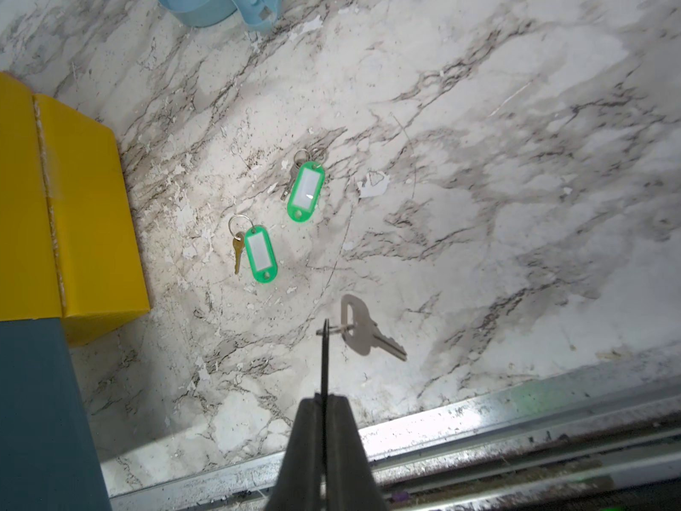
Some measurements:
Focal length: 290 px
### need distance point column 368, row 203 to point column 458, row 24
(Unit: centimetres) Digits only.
14.1

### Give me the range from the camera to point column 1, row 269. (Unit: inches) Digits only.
6.6

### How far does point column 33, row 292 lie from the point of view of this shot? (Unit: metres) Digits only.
0.180

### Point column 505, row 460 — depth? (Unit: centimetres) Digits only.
19.3

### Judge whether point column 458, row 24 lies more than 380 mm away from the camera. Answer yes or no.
No.

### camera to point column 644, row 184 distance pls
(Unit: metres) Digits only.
0.187

